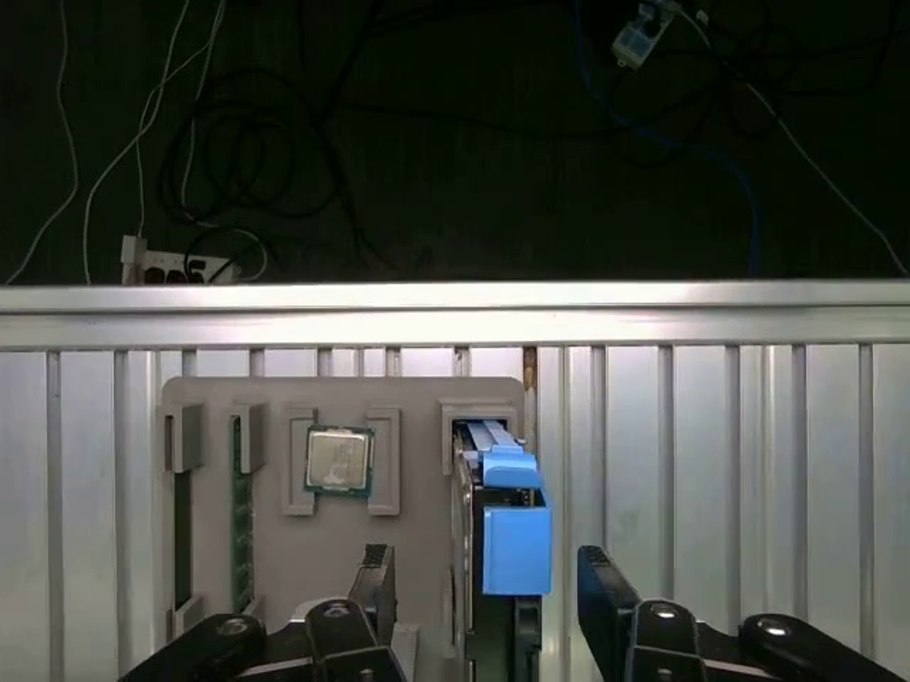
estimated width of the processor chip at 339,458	0.04 m
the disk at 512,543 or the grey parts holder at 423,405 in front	The disk
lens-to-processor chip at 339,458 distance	0.31 m
